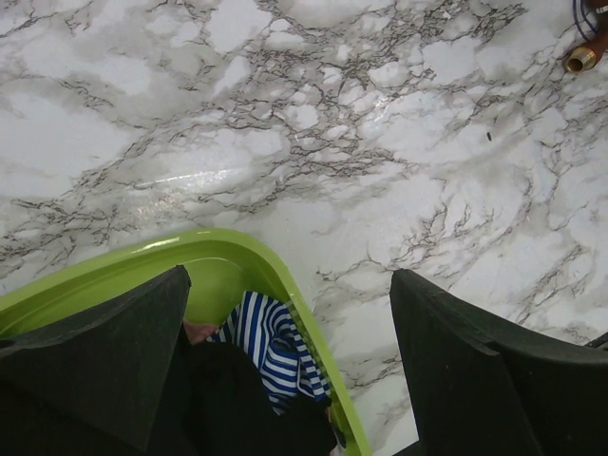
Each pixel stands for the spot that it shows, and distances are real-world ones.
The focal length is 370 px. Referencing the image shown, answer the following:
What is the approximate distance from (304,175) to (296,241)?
0.062m

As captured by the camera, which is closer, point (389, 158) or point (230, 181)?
point (230, 181)

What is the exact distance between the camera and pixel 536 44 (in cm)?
37.9

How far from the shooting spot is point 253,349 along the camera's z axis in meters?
0.300

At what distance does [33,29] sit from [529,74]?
455 millimetres

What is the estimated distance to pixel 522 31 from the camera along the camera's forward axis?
375 mm

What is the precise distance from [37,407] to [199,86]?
0.988 feet

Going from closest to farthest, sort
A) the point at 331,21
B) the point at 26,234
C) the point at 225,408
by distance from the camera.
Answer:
1. the point at 225,408
2. the point at 26,234
3. the point at 331,21

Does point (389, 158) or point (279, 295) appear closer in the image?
point (279, 295)

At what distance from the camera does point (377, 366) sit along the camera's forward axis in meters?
0.381

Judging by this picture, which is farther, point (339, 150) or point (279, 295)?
point (339, 150)

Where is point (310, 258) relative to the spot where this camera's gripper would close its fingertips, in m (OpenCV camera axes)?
(0.010, 0.006, 0.205)

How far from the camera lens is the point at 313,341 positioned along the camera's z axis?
0.279 metres

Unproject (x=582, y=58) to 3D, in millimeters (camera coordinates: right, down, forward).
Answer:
(278, -175, 371)

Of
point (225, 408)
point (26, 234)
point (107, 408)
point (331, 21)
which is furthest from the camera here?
point (331, 21)

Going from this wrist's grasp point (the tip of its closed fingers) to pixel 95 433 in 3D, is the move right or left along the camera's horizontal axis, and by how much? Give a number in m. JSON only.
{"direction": "left", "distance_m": 0.041}

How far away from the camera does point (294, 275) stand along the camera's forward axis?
0.353 meters

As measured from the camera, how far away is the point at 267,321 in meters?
0.314

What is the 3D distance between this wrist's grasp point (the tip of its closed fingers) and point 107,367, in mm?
75

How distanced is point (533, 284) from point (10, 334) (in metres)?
0.504

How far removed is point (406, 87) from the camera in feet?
1.168

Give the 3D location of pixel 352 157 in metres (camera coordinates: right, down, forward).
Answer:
(0.044, -0.071, 0.352)

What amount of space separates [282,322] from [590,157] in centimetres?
38.2

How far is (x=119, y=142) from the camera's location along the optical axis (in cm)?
31.0

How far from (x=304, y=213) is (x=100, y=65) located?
0.690ft

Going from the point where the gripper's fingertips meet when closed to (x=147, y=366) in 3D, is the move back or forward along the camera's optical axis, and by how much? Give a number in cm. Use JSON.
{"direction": "back", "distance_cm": 3.9}

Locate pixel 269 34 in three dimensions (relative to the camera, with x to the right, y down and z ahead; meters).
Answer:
(-0.033, -0.174, 0.325)
